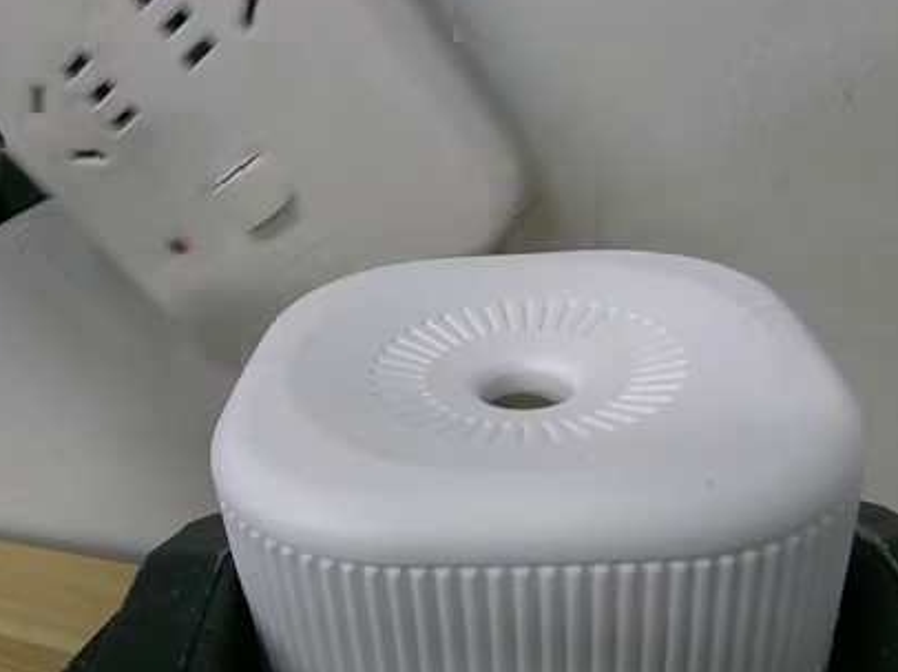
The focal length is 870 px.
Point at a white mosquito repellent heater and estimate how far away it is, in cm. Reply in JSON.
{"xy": [538, 491], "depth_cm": 6.2}
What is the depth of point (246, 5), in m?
0.152
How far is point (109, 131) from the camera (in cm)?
17.5
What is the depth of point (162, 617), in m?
0.070
